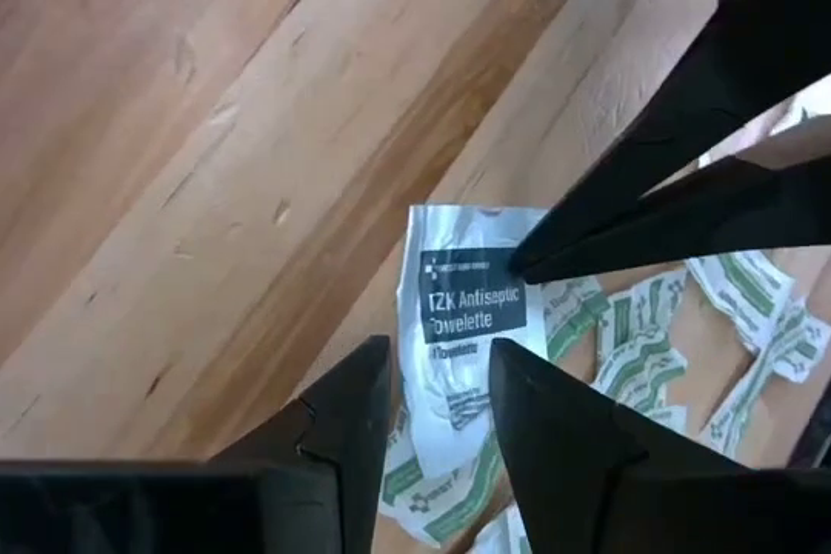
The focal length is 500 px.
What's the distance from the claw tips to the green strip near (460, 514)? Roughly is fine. 4 cm
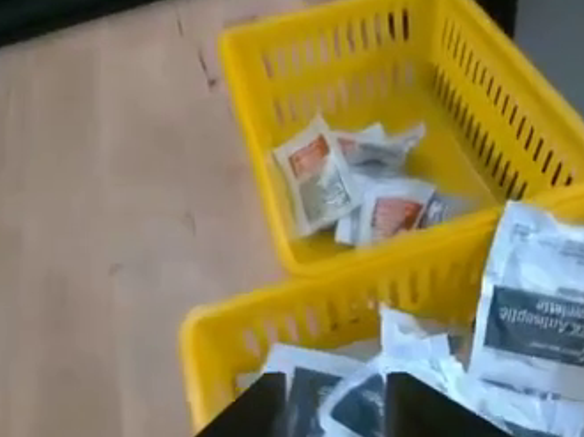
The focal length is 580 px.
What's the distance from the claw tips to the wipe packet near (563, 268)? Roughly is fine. 11 cm
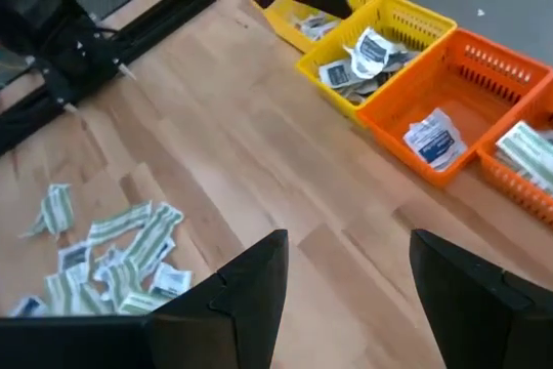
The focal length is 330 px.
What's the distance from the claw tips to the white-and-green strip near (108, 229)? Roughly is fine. 42 cm
